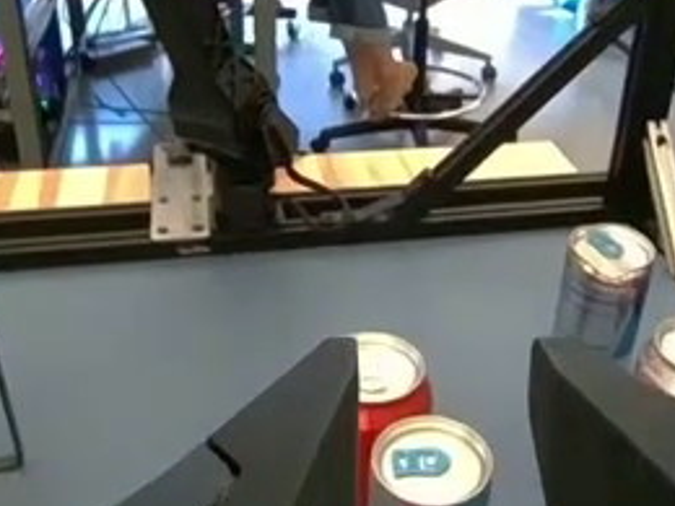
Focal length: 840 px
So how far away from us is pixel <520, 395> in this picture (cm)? Roughly 60.8 cm.
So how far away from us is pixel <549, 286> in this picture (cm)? Roughly 72.2 cm.
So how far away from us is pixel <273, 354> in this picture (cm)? Roughly 63.8 cm.
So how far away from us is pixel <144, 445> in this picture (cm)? Roughly 55.9 cm.
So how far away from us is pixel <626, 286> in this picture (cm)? Roughly 50.7 cm.
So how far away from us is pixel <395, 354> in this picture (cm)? Roughly 44.3 cm.
